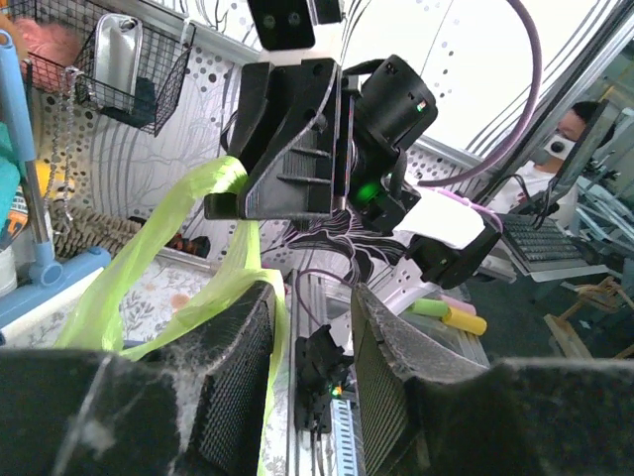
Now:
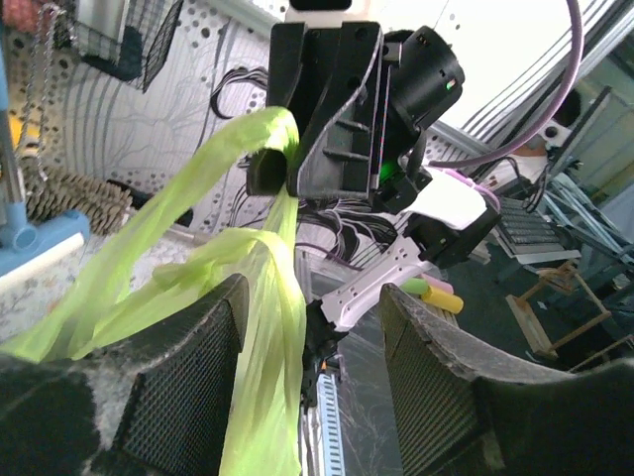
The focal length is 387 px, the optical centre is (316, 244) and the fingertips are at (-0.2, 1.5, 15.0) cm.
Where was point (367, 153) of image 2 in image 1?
[328, 176]
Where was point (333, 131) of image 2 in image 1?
[291, 159]
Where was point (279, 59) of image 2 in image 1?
[246, 97]
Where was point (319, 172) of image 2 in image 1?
[274, 196]
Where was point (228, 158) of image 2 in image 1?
[184, 202]
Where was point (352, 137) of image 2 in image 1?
[315, 163]
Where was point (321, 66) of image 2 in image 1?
[284, 101]
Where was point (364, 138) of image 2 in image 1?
[325, 163]
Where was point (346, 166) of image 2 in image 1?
[311, 189]
